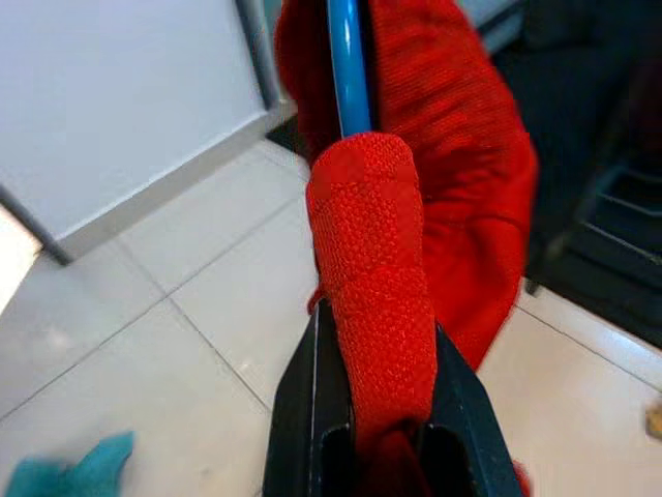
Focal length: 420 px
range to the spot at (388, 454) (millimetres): 64
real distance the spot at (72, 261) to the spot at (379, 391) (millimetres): 1390
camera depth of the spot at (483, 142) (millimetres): 116
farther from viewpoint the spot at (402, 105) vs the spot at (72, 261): spot at (72, 261)
